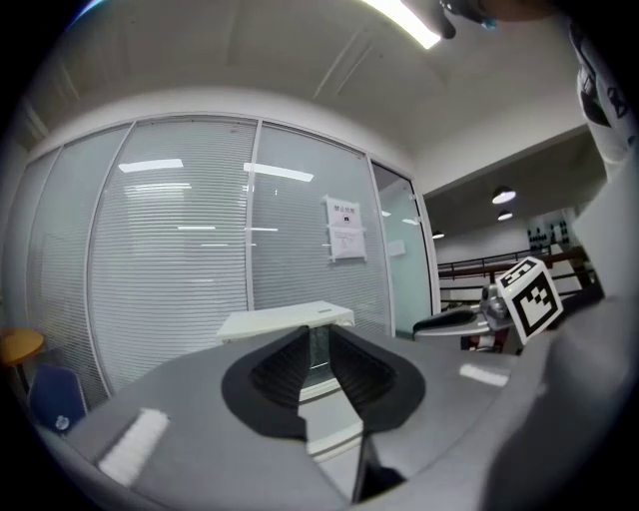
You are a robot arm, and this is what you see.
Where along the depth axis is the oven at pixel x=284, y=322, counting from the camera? The oven at pixel x=284, y=322 has a depth from the camera of 39.8 cm.
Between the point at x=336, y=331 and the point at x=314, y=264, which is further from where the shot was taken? Out of the point at x=314, y=264 and the point at x=336, y=331, the one further from the camera is the point at x=314, y=264.
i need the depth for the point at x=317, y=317 The z-distance from the camera to the point at x=317, y=317 is 43.3 cm.
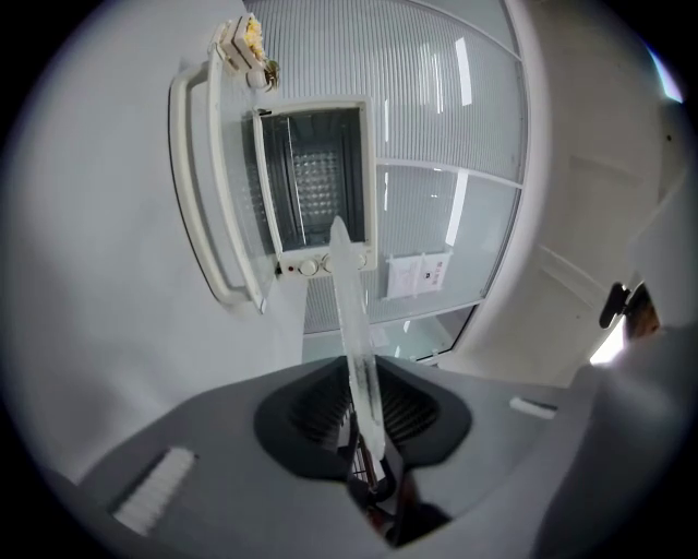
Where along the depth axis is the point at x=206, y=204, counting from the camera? The point at x=206, y=204 has a depth from the camera of 14.0 cm.
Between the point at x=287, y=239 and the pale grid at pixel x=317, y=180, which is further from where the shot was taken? Out of the pale grid at pixel x=317, y=180 and the point at x=287, y=239, the one further from the camera is the pale grid at pixel x=317, y=180.
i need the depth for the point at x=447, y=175 The z-distance from the camera to the point at x=447, y=175 is 74.9 cm.
